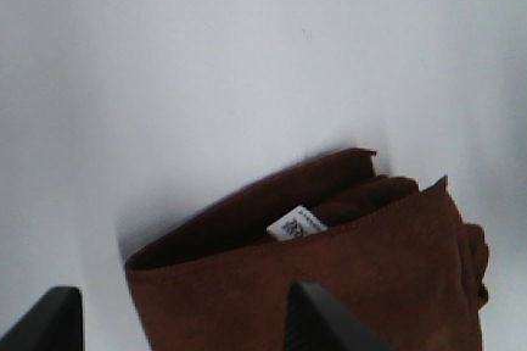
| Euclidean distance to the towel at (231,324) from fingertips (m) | 0.136 |
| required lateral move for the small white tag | right |
